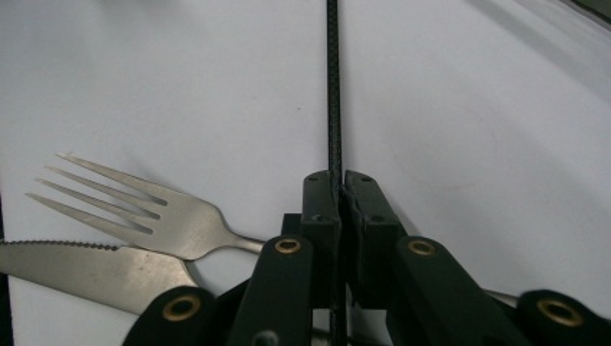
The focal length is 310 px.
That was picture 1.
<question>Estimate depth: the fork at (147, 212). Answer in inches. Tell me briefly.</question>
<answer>Estimated at 4.9 in.</answer>
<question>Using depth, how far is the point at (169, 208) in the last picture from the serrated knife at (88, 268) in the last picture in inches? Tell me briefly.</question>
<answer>About 1.3 in, straight-line.</answer>
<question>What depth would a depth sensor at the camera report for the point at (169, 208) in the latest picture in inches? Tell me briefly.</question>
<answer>It's about 4.8 in away.</answer>
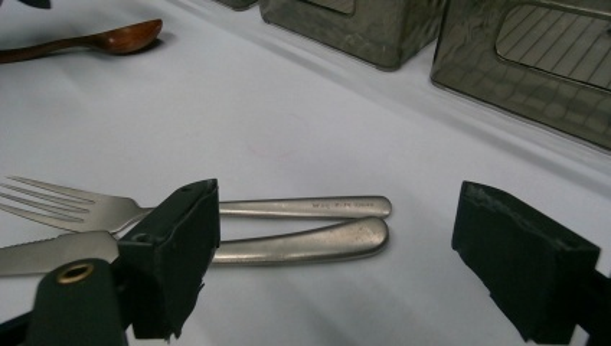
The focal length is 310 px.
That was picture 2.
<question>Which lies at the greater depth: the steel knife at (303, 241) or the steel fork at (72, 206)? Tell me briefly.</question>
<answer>The steel fork is farther.</answer>
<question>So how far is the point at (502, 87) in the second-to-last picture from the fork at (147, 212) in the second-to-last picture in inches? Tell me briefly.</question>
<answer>6.0 in</answer>
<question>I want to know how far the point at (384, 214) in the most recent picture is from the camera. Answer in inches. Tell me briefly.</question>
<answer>Roughly 5.9 in from the viewpoint.</answer>
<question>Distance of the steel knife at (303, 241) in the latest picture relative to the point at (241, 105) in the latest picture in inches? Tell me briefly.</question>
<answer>Somewhere around 4.6 in.</answer>
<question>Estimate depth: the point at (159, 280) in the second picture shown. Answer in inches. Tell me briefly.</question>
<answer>2.4 in or so.</answer>
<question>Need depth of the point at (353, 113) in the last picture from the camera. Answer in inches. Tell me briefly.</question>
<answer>About 7.9 in.</answer>
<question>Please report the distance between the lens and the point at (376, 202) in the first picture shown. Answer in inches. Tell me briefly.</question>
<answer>3.1 in, roughly.</answer>
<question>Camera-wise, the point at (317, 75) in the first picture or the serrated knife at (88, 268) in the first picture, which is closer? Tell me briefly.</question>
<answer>It's the serrated knife at (88, 268) in the first picture.</answer>
